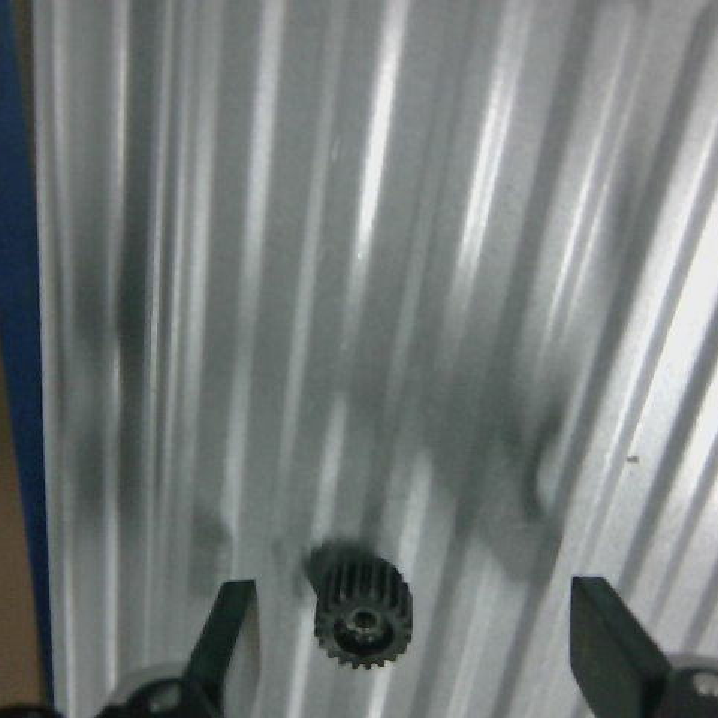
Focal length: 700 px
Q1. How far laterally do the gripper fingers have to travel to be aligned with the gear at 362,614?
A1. left by 1.1cm

